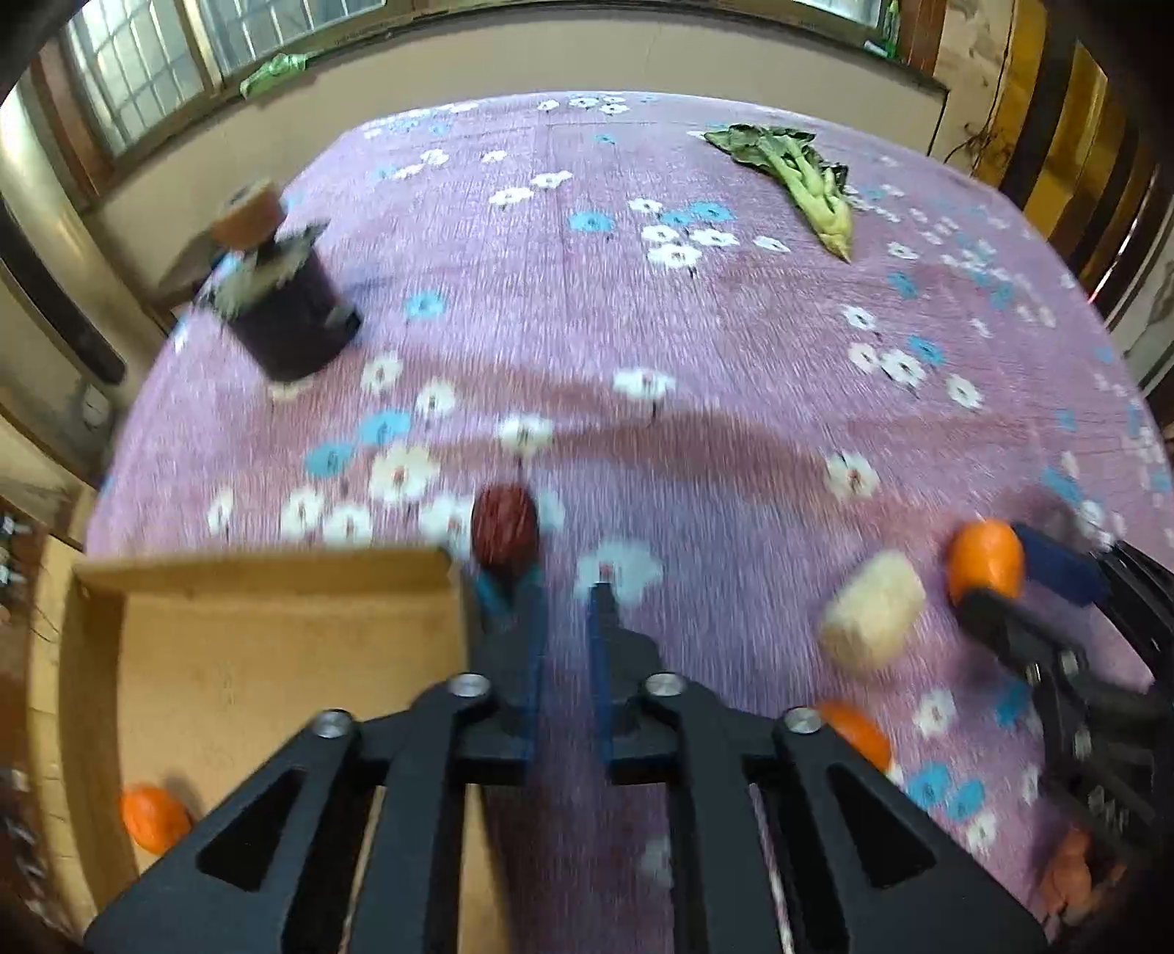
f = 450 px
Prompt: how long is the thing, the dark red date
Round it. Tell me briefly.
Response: Measured end to end, the dark red date is approximately 0.03 m.

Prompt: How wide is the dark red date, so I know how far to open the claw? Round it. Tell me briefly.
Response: Edge to edge, the dark red date spans 0.02 m.

